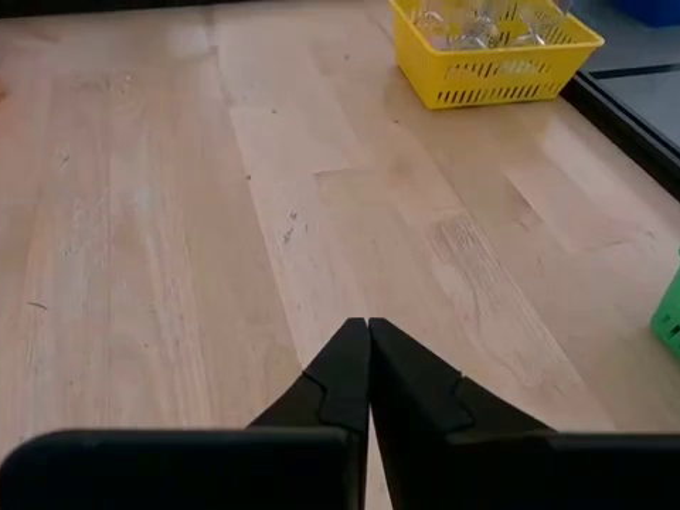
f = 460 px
The distance from the camera to the surface at (258, 272) is 27.4 centimetres.
In this photo, of the surface at (604, 71) and the surface at (390, 318), the more distant one is the surface at (604, 71).
In this image, the depth of the surface at (485, 405) is roughly 6.6 centimetres.
